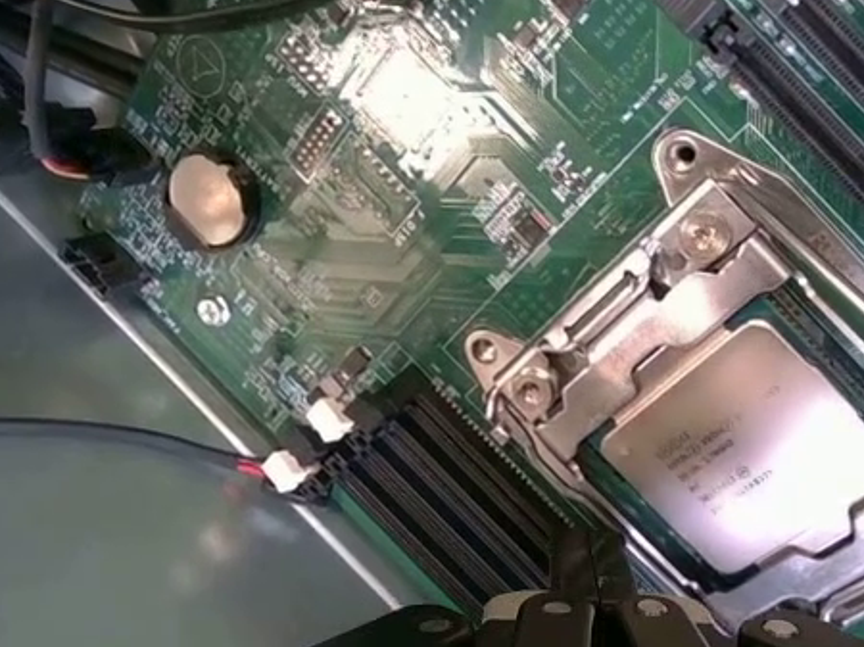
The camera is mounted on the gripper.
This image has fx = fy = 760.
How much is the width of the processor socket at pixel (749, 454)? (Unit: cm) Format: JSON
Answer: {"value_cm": 4.4}
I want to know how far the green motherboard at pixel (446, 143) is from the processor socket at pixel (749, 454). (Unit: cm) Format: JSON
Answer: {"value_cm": 8.4}
